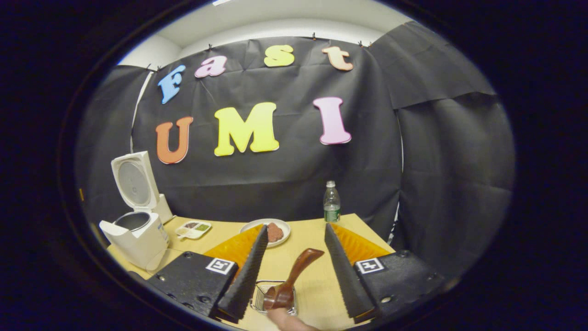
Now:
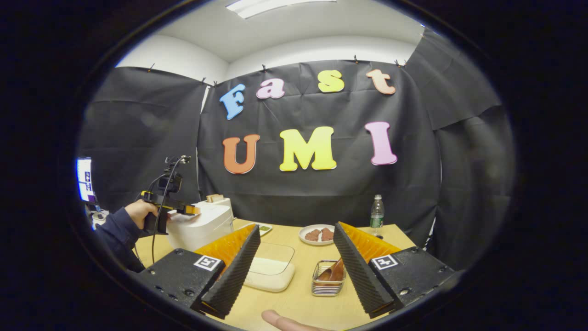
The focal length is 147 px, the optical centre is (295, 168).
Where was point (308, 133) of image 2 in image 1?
[247, 110]
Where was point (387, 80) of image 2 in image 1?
[344, 57]
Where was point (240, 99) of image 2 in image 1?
[178, 80]
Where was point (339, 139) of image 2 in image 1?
[282, 116]
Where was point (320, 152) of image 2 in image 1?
[260, 131]
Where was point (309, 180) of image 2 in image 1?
[249, 165]
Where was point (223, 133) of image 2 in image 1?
[157, 119]
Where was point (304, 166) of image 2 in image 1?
[241, 149]
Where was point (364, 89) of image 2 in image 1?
[316, 64]
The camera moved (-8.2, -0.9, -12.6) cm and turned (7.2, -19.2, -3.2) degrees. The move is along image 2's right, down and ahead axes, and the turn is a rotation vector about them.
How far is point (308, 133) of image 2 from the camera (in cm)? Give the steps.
Match in image 1: (247, 110)
Lens distortion: too large to triangulate
Depth ~ 91.9 cm
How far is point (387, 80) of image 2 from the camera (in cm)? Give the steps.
Match in image 1: (344, 57)
Lens distortion: too large to triangulate
Depth ~ 78.8 cm
